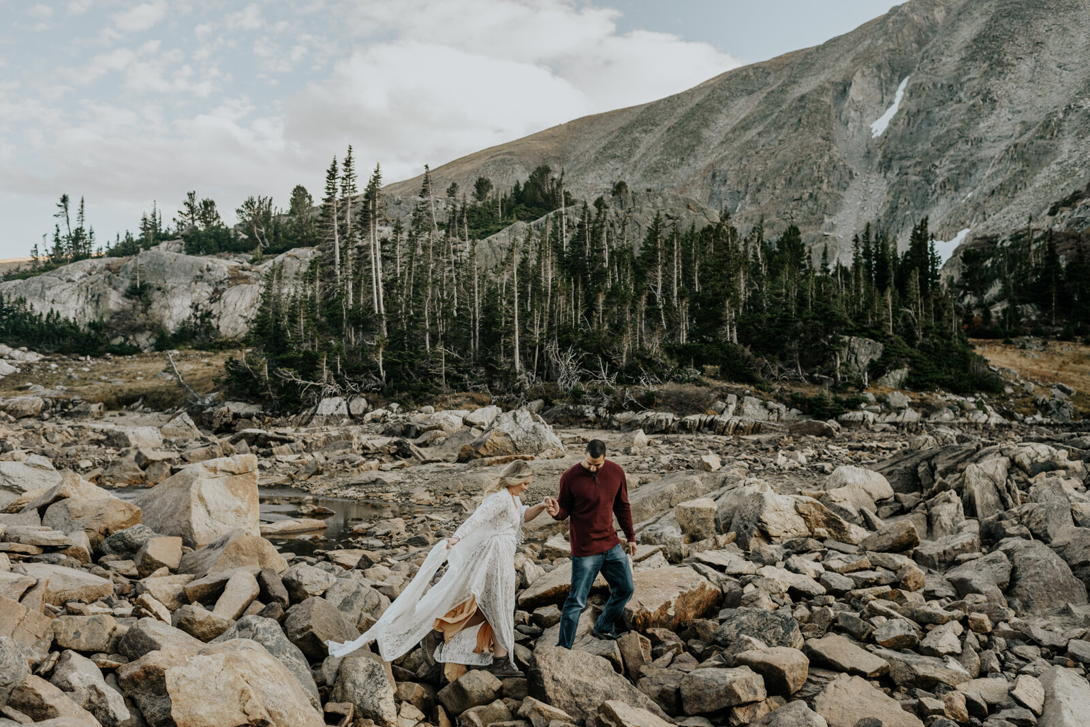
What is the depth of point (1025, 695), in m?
5.070
